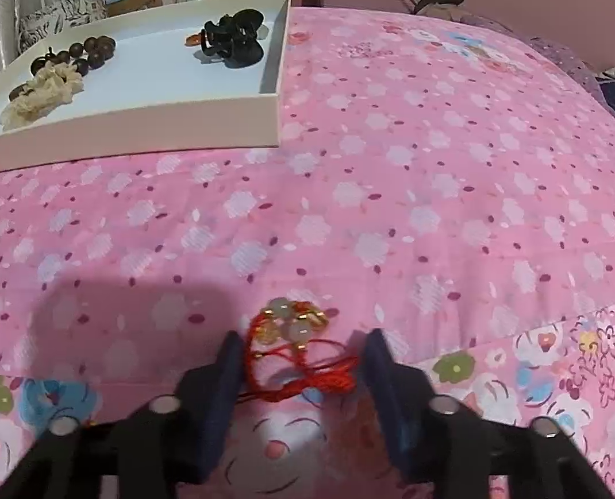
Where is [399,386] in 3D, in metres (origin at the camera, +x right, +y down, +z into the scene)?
(0.024, 0.035, 0.085)

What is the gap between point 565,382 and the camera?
0.110 m

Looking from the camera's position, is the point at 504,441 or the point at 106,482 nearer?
the point at 504,441

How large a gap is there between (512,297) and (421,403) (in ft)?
0.279

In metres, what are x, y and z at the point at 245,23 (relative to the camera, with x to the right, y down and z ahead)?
(-0.052, -0.189, 0.250)

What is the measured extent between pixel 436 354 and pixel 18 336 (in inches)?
7.13

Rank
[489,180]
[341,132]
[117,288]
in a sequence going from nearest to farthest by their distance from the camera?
[117,288] < [489,180] < [341,132]

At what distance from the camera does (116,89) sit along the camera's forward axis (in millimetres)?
247

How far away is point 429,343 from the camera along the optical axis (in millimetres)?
125

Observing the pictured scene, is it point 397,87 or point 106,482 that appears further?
point 397,87

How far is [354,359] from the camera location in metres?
0.122

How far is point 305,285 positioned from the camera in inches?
5.54

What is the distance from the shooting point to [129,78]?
0.843 ft

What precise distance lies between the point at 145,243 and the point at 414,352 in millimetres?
126

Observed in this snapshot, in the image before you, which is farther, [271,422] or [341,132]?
[341,132]

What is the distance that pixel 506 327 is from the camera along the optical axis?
0.416ft

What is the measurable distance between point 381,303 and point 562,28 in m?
1.566

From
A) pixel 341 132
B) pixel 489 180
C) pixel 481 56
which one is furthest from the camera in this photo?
pixel 481 56

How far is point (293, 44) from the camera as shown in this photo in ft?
0.907

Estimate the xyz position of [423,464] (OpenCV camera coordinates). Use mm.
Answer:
(25, 47, 64)

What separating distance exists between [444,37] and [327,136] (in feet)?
0.759

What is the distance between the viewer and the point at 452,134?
198 mm

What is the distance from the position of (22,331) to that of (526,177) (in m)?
0.279
